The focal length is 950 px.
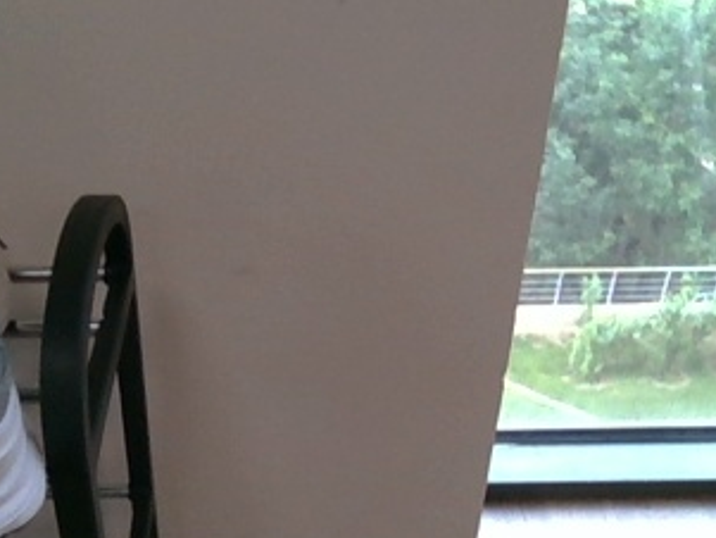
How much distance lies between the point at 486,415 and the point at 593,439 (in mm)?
629

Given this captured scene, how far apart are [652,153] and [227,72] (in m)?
0.683

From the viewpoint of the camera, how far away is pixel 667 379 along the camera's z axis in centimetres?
125.3

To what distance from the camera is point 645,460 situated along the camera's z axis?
1200mm

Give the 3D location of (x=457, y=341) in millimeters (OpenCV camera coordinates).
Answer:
(63, 48, 620)

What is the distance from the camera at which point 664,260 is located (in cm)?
116.5

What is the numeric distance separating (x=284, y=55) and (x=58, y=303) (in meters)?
0.209

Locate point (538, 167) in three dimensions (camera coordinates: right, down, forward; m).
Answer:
(0.103, -0.057, 0.576)

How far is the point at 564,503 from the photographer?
45.95 inches

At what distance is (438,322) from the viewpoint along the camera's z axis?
61.2 cm

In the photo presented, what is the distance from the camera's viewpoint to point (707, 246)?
116.3 cm

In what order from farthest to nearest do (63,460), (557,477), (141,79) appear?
(557,477)
(141,79)
(63,460)

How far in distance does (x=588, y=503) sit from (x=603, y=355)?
7.30 inches

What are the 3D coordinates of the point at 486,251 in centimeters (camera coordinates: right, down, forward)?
(7.7, -0.9, 59.5)

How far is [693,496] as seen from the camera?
1.197 m

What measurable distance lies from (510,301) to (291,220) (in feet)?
0.491

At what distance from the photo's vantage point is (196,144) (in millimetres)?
541

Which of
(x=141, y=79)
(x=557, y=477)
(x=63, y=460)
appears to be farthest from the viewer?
(x=557, y=477)

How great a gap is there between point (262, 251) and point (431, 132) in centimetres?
11.9

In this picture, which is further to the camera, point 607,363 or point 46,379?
point 607,363

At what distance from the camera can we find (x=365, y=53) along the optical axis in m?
0.534

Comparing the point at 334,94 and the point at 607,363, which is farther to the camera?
the point at 607,363
